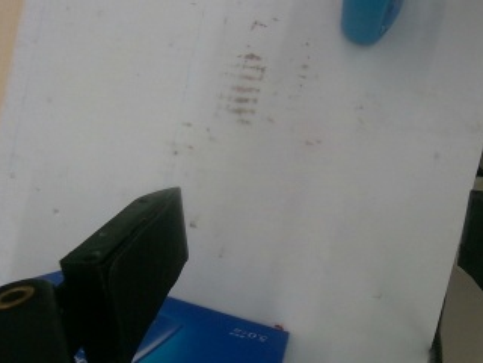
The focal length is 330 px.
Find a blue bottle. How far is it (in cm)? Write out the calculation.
Pixel: (369, 17)
Edge pixels: (341, 22), (393, 22)
Size in pixels = 393 − 341 = 52 px
Actual size ≈ 4.7 cm
Depth = focal length × actual size ÷ size in pixels = 330 × 4.7 ÷ 52 = 29.8 cm
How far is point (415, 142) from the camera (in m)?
0.313
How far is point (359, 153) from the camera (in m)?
0.319
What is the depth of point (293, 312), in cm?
32.2
